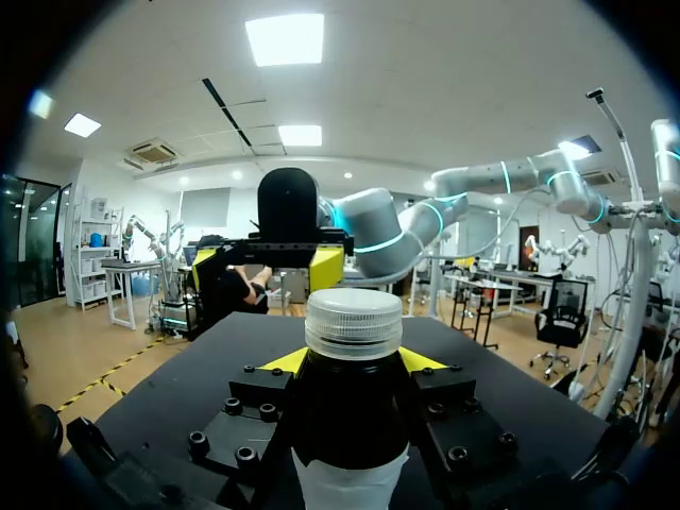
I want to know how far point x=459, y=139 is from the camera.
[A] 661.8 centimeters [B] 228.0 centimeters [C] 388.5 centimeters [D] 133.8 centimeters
B
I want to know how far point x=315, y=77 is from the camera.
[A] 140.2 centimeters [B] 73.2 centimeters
A
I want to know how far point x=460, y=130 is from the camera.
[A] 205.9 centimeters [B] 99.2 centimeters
A
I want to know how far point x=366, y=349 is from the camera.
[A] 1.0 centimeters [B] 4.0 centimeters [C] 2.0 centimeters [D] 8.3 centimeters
D
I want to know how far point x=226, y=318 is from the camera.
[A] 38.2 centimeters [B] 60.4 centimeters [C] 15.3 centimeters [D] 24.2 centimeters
B
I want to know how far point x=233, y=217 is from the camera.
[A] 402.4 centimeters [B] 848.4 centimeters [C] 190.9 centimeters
A
